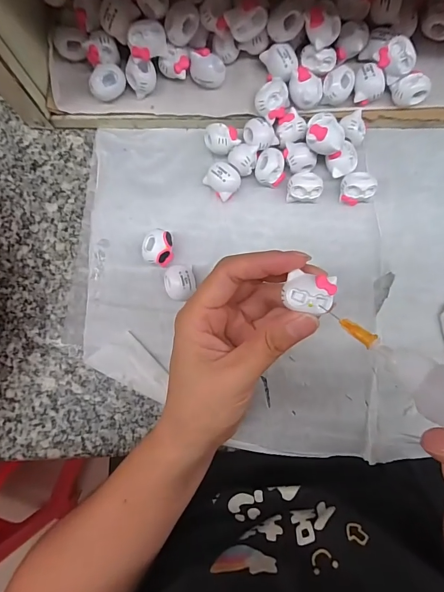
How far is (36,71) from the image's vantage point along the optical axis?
0.244 m

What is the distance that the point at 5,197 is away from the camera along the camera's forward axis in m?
0.277

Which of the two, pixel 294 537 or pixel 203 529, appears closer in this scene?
pixel 294 537

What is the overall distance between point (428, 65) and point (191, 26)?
0.592 ft

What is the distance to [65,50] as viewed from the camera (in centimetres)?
25.7

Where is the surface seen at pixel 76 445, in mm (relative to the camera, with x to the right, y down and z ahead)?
(-104, 107, 259)

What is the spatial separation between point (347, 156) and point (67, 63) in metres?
0.216

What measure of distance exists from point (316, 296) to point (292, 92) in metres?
0.165

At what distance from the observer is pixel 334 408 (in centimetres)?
26.2

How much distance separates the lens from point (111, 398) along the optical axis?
0.263 metres

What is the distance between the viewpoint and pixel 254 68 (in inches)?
10.51

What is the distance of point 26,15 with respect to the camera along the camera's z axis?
22.8 cm

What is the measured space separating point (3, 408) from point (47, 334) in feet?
0.201

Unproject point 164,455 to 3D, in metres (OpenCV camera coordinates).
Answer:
(-0.032, 0.090, 0.204)

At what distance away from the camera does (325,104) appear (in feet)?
0.855

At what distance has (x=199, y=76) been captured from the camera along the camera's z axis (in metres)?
0.257

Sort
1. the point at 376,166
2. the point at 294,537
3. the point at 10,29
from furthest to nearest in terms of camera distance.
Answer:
the point at 376,166, the point at 294,537, the point at 10,29

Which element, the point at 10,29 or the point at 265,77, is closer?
the point at 10,29

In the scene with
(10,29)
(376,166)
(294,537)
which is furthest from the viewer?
(376,166)

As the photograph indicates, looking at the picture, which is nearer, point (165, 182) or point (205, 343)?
point (205, 343)

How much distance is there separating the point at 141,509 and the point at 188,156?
245mm

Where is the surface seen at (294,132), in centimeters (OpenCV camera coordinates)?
(5.1, -11.7, 25.9)

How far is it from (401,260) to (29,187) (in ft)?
0.936
